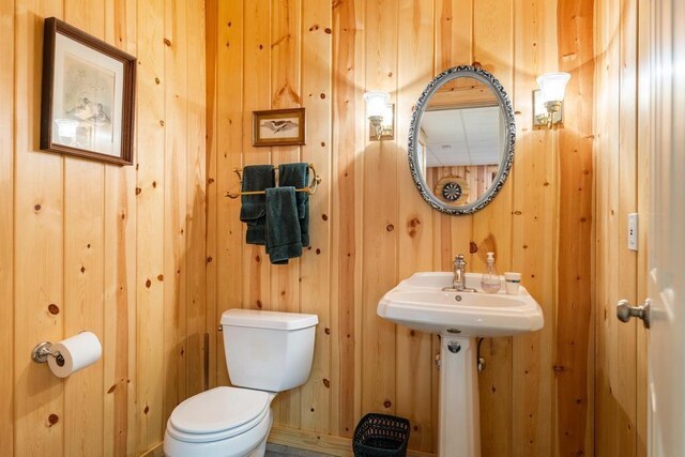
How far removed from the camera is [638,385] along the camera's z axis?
108cm

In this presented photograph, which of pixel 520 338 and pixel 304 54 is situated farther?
pixel 304 54

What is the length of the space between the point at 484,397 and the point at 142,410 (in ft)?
5.30

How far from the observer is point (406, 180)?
188 centimetres

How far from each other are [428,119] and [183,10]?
4.71 ft

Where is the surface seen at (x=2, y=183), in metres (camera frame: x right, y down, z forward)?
(-1.10, -0.15, 1.22)

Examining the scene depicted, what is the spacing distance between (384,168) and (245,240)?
86cm

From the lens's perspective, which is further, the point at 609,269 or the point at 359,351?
the point at 359,351

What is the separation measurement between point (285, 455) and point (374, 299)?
954mm

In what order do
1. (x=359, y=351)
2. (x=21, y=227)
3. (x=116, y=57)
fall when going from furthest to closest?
(x=359, y=351), (x=116, y=57), (x=21, y=227)

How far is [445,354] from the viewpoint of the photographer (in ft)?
4.93

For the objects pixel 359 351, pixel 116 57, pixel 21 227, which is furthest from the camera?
pixel 359 351

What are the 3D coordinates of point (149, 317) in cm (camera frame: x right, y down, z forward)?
(-94, 43, 182)

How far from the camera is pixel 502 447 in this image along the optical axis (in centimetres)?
174

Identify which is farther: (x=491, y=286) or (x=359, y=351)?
(x=359, y=351)

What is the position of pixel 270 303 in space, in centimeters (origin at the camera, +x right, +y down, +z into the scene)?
(-41, 42, 210)

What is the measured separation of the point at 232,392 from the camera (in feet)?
5.57

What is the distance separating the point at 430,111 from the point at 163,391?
1944mm

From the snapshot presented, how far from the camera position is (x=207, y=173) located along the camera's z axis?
7.19ft

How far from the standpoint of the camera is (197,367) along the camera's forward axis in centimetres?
215

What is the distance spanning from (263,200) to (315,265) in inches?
17.4

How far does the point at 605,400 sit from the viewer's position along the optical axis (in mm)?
1485

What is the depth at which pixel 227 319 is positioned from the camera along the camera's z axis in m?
1.91
